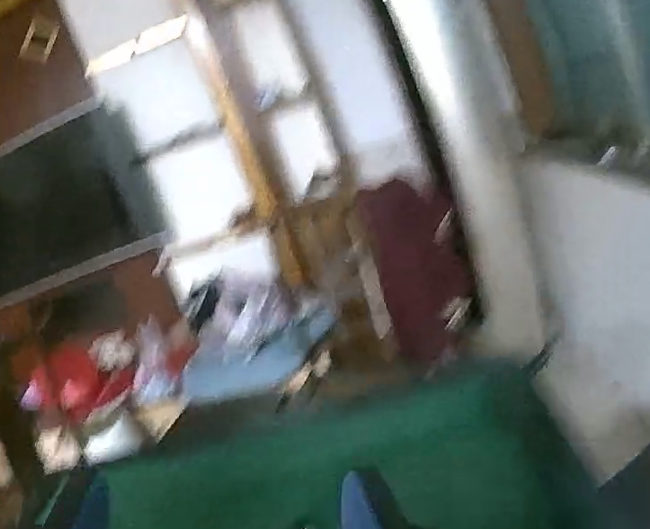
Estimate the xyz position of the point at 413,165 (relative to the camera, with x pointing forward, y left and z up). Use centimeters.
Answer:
(229.7, -37.5, 41.9)

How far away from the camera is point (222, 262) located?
2.376 meters

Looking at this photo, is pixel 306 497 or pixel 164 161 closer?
pixel 306 497

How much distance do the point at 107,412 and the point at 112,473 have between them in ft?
4.775

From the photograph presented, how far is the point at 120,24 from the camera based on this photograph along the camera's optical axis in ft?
6.876

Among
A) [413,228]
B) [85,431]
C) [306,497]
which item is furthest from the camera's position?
[85,431]

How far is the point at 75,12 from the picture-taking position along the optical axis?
6.770ft

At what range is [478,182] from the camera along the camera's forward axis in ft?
6.310

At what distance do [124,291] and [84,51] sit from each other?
1.095 metres

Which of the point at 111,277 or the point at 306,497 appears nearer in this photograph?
the point at 306,497

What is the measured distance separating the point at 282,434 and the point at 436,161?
1382mm

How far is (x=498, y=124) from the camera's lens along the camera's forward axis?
6.354 ft

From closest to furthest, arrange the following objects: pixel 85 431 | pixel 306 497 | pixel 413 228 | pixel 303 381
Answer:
pixel 306 497
pixel 413 228
pixel 303 381
pixel 85 431

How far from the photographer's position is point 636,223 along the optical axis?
1.405 m

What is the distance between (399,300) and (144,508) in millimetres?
848

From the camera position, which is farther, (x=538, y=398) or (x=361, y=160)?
(x=361, y=160)

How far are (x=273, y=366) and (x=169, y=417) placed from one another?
1.551ft

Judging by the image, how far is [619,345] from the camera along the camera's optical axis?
1.645 m

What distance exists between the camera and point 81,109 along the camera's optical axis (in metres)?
2.068

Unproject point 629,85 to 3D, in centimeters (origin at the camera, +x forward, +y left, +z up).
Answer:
(139.8, -90.6, 54.5)

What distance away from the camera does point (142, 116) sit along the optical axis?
2.204 m

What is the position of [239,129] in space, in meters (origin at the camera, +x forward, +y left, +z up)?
(2.180, 0.328, 0.549)

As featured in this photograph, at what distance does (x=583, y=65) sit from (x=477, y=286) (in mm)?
903
